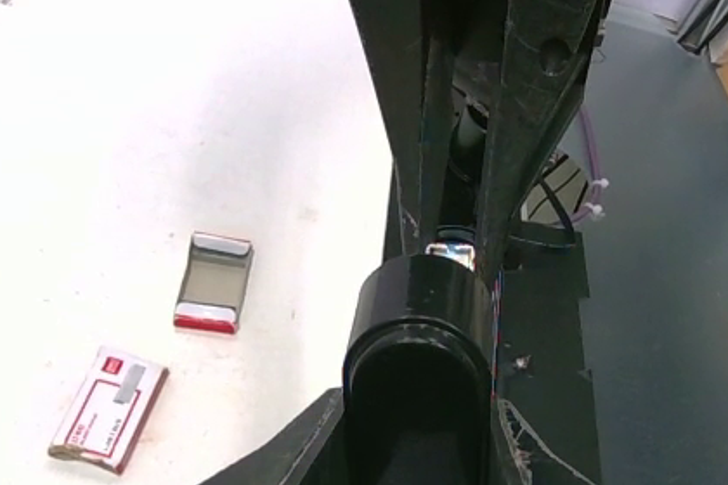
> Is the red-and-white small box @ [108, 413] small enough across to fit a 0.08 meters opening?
yep
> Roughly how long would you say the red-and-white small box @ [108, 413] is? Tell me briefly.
The estimate for the length of the red-and-white small box @ [108, 413] is 0.066 meters.
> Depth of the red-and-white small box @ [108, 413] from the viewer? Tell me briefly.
From the viewpoint of this photo, the red-and-white small box @ [108, 413] is 0.387 meters away.
